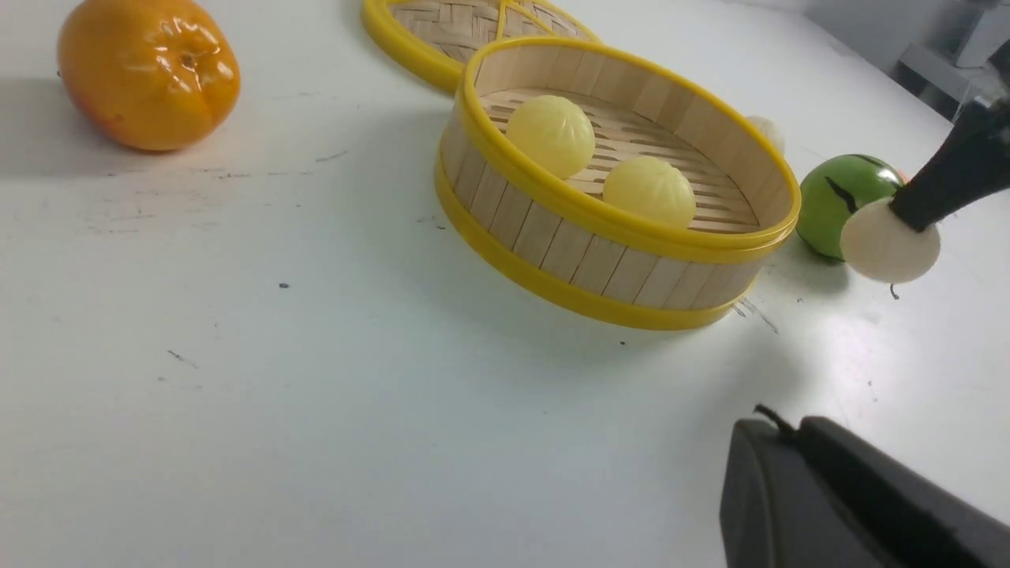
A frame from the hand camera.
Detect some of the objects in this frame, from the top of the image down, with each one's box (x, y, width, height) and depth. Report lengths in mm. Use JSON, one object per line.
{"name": "orange pumpkin", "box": [58, 0, 183, 151], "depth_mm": 330}
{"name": "round bamboo basket", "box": [436, 38, 364, 291], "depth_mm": 370}
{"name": "pale yellow ball", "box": [506, 95, 90, 84], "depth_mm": 415}
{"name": "green apple", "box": [797, 155, 106, 105], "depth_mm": 486}
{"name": "pale yellow ball", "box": [603, 157, 93, 72], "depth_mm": 405}

